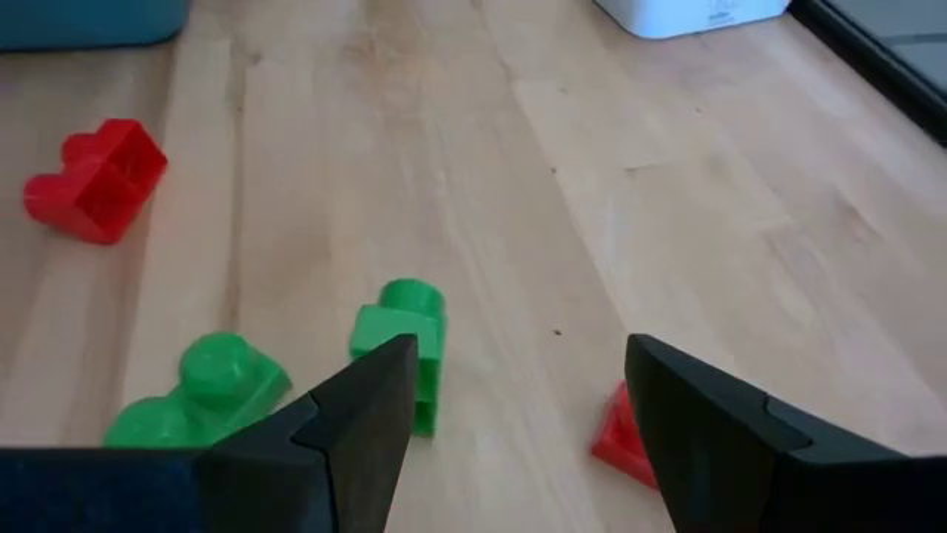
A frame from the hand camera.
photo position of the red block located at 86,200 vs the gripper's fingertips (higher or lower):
higher
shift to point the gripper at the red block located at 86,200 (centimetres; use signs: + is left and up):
[20.1, 0.6]
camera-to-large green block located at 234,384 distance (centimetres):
18.2
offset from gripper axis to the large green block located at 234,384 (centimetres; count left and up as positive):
[10.3, -4.9]
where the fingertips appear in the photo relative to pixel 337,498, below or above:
above
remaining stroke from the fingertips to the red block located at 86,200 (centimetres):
13.3
